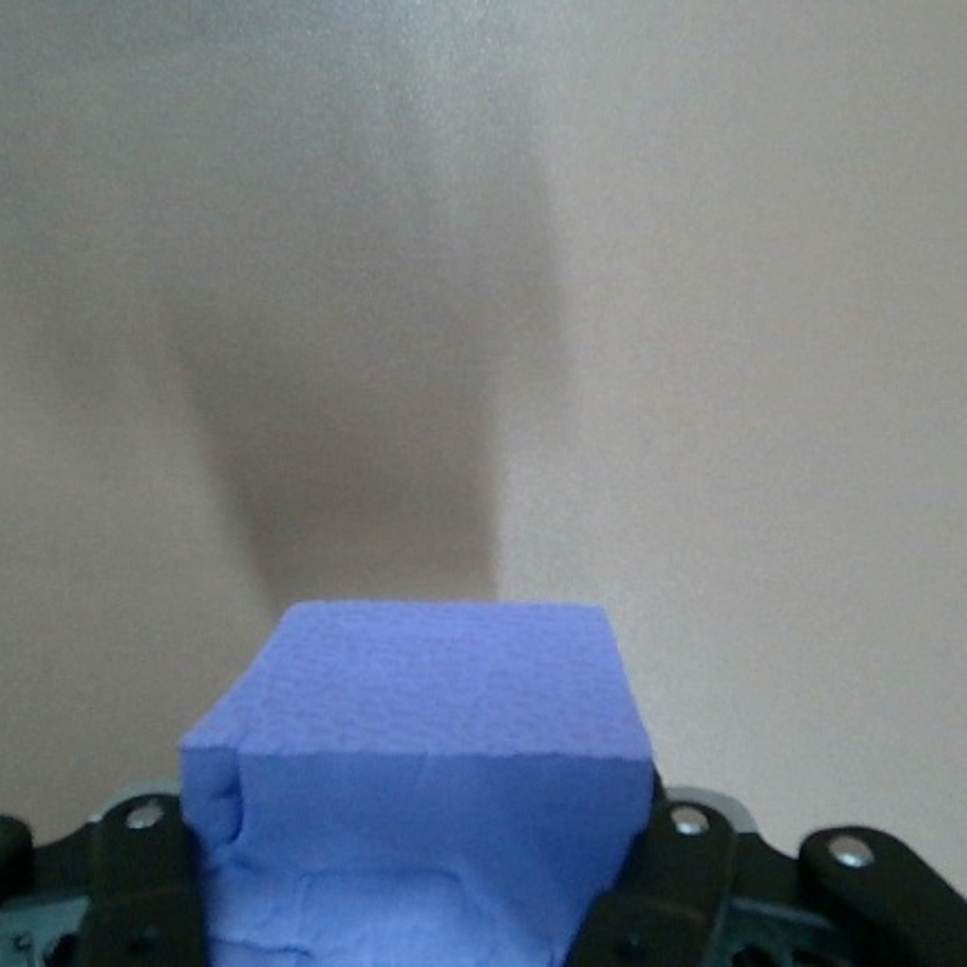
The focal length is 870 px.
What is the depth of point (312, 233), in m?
0.220
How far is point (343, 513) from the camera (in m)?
0.232
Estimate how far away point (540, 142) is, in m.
0.221
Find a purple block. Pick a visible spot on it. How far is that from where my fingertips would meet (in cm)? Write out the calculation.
Where the fingertips would meet: at (440, 767), depth ~ 16.4 cm
Purple block: at (421, 782), depth ~ 10.7 cm
Ahead = object depth - fingertip depth = 10.7 - 16.4 = -5.7 cm
Right of the fingertips ~ 0.1 cm
Down from the fingertips ~ -2.0 cm
Distance = sqrt(ahead**2 + right**2 + down**2) = sqrt((-5.7)**2 + 0.1**2 + (-2.0)**2) = 6.0 cm
